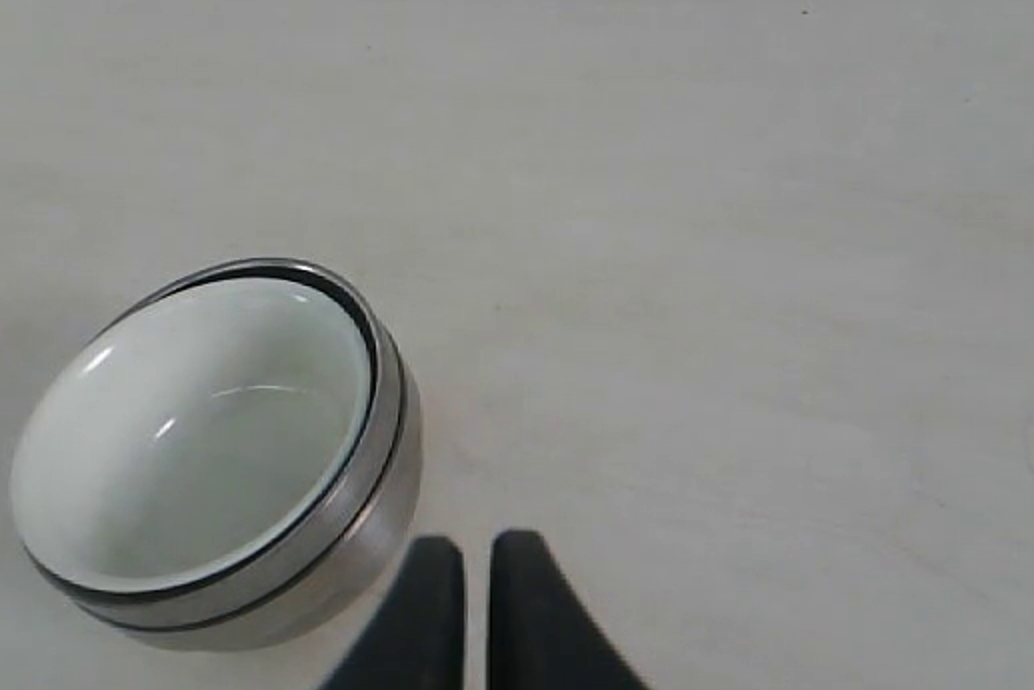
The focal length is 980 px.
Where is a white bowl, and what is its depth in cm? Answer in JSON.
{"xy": [183, 447], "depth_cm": 37.3}
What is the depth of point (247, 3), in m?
0.661
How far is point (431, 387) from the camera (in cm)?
41.6
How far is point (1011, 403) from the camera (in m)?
0.338
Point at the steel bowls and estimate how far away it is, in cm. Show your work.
Position in the image: (371, 515)
Endpoints: (83, 609), (375, 317)
Span in pixels = √((375 − 83)² + (609 − 317)²) = 413 px
Actual span ≈ 13.0 cm
Depth = focal length × actual span / span in pixels = 980 × 13.0 / 413 = 30.8 cm
